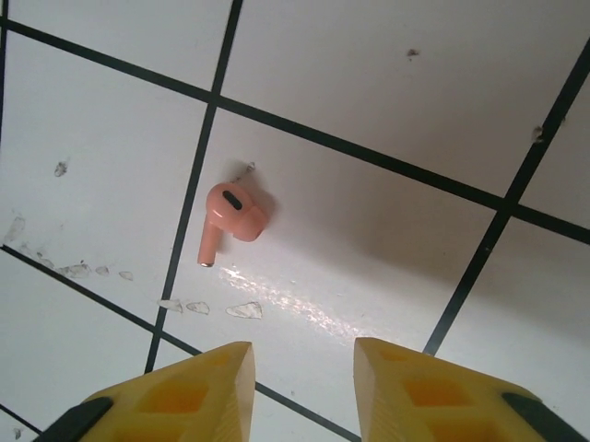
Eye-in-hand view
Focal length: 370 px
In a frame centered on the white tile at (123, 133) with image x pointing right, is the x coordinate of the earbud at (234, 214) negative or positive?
positive
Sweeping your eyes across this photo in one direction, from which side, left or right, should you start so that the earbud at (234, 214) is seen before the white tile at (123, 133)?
right
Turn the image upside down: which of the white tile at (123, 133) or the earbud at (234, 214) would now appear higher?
the earbud
